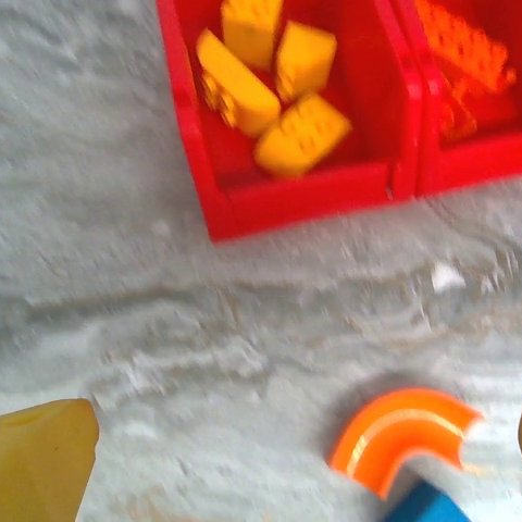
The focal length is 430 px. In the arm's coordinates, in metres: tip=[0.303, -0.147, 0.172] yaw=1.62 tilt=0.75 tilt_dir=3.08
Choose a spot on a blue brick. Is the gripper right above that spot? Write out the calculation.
Blue brick: at (426, 505)
Going straight down, the gripper lands at: (277, 404)
Offset right in the picture ≈ 0.076 m
Offset up in the picture ≈ -0.049 m
Picture right, in the arm's axes = (cos(yaw), sin(yaw)) = (cos(1.62), sin(1.62)) = (-0.049, 0.999)
Picture up, in the arm's axes = (-sin(yaw), cos(yaw)) = (-0.999, -0.049)
Move = offset right × picture right + offset up × picture up = 0.076 × (-0.049, 0.999) + (-0.049) × (-0.999, -0.049) = (0.045, 0.078) m
Goal = tip + move = (0.303, -0.147) + (0.045, 0.078) = (0.348, -0.069) m
Distance to move = √(0.045² + 0.078²) = 0.090 m
Lined up (within 0.02 m)? 0.090 ≥ 0.02, so no
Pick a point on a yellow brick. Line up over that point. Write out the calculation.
Yellow brick: at (308, 48)
Going straight down, the gripper lands at: (277, 404)
Offset right in the picture ≈ 0.014 m
Offset up in the picture ≈ 0.212 m
Picture right, in the arm's axes = (cos(yaw), sin(yaw)) = (cos(1.62), sin(1.62)) = (-0.049, 0.999)
Picture up, in the arm's axes = (-sin(yaw), cos(yaw)) = (-0.999, -0.049)
Move = offset right × picture right + offset up × picture up = 0.014 × (-0.049, 0.999) + 0.212 × (-0.999, -0.049) = (-0.212, 0.004) m
Goal = tip + move = (0.303, -0.147) + (-0.212, 0.004) = (0.091, -0.143) m
Distance to move = √((-0.212)² + 0.004²) = 0.212 m
Already lined up (within 0.02 m)? 0.212 ≥ 0.02, so no
